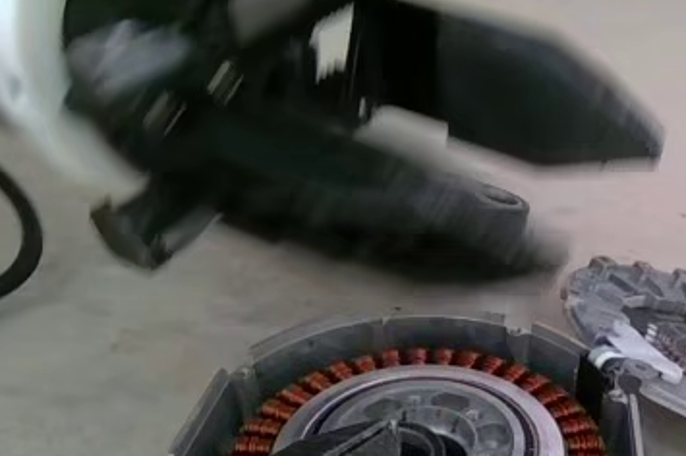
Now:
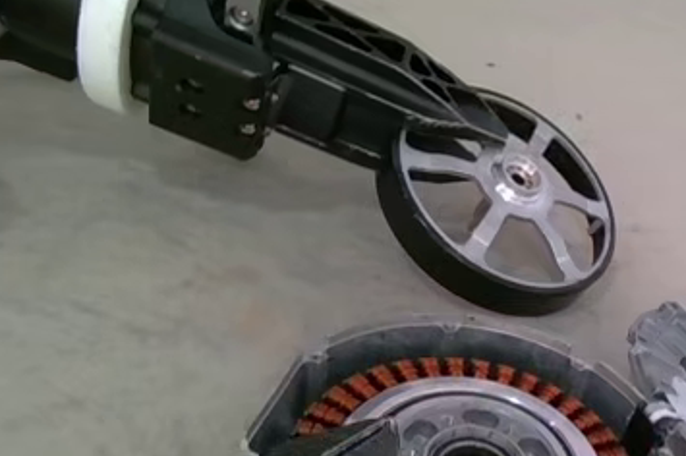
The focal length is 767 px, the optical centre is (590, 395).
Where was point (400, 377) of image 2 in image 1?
[335, 379]
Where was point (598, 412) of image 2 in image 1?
[545, 373]
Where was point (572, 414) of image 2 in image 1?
[518, 379]
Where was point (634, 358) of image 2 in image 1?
[569, 311]
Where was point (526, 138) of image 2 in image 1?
moved
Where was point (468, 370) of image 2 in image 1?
[404, 359]
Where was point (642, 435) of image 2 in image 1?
[592, 384]
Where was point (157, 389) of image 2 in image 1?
[94, 449]
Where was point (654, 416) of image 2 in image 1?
[598, 360]
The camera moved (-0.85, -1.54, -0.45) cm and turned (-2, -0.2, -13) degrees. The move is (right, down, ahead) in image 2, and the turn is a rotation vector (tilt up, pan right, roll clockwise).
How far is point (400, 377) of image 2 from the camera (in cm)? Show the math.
In image 1: (335, 379)
Lens distortion: small
Corrected for the turn = (335, 379) rotated by (2, 0.2, 13) degrees = (350, 296)
Disparity in y = 296 - 377 = -81 px
Pixels from centre = 296 - 395 = -99 px
Depth = (focal length * move down - pixels from centre * move ahead) / disparity = (767 * (-1.54) - (-99) * (-0.45)) / (-81) = (-1181.18 - 44.55) / (-81) = -1225.73 / (-81) = 15.1 cm
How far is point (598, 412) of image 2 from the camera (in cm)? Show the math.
In image 1: (545, 373)
Lens distortion: small
Corrected for the turn = (545, 373) rotated by (2, 0.2, 13) degrees = (557, 337)
Disparity in y = 337 - 412 = -75 px
Pixels from centre = 337 - 395 = -58 px
Depth = (focal length * move down - pixels from centre * move ahead) / disparity = (767 * (-1.54) - (-58) * (-0.45)) / (-75) = (-1181.18 - 26.1) / (-75) = -1207.28 / (-75) = 16.1 cm
